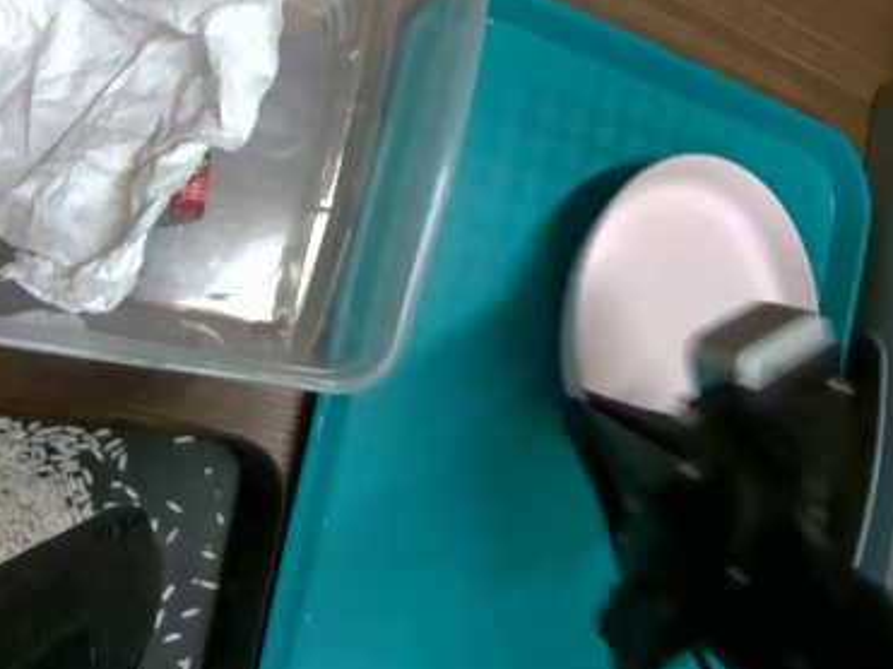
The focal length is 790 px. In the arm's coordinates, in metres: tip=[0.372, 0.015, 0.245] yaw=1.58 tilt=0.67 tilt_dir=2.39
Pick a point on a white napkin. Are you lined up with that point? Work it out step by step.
White napkin: pixel (10, 90)
Spot straight below the gripper: (280, 393)
Gap right in the picture ≈ -0.073 m
Gap up in the picture ≈ 0.091 m
Picture right, in the arm's axes = (cos(yaw), sin(yaw)) = (cos(1.58), sin(1.58)) = (-0.009, 1.000)
Picture up, in the arm's axes = (-sin(yaw), cos(yaw)) = (-1.000, -0.009)
Move = gap right × picture right + gap up × picture up = -0.073 × (-0.009, 1.000) + 0.091 × (-1.000, -0.009) = (-0.090, -0.074) m
Target = tip + move = (0.372, 0.015) + (-0.090, -0.074) = (0.282, -0.059) m
Distance to move = √((-0.090)² + (-0.074)²) = 0.117 m
Lined up (within 0.02 m)? 0.117 ≥ 0.02, so no
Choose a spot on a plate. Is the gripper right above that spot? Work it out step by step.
Plate: pixel (694, 246)
Spot straight below the gripper: (280, 393)
Gap right in the picture ≈ 0.232 m
Gap up in the picture ≈ 0.054 m
Picture right, in the arm's axes = (cos(yaw), sin(yaw)) = (cos(1.58), sin(1.58)) = (-0.009, 1.000)
Picture up, in the arm's axes = (-sin(yaw), cos(yaw)) = (-1.000, -0.009)
Move = gap right × picture right + gap up × picture up = 0.232 × (-0.009, 1.000) + 0.054 × (-1.000, -0.009) = (-0.056, 0.232) m
Target = tip + move = (0.372, 0.015) + (-0.056, 0.232) = (0.316, 0.247) m
Distance to move = √((-0.056)² + 0.232²) = 0.239 m
Lined up (within 0.02 m)? 0.239 ≥ 0.02, so no
